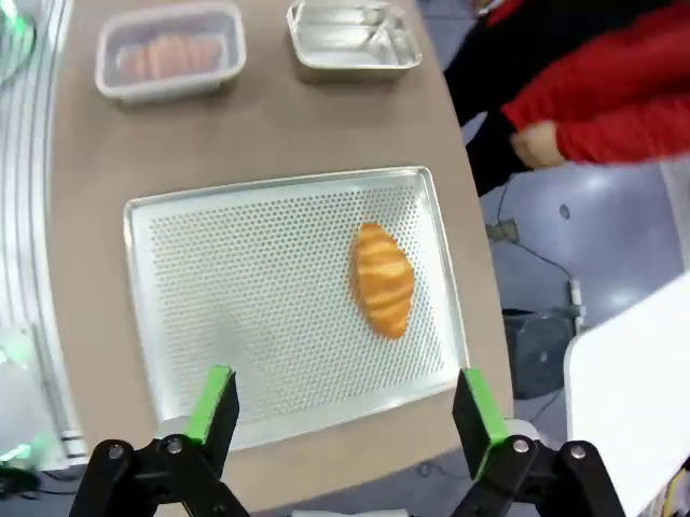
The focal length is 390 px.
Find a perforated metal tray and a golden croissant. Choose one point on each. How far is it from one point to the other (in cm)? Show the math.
Perforated metal tray: at (236, 302), depth: about 44.5 cm
Golden croissant: at (383, 278), depth: about 45.5 cm
Offset in the image plane: about 17.4 cm
Depth offset = 45.5 - 44.5 = 1.0 cm
Total distance = sqrt(offset in the image plane^2 + depth offset^2) = sqrt(17.4^2 + 1.0^2) = 17.4 cm
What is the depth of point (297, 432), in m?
0.439
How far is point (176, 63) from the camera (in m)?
0.428
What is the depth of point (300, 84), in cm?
50.7
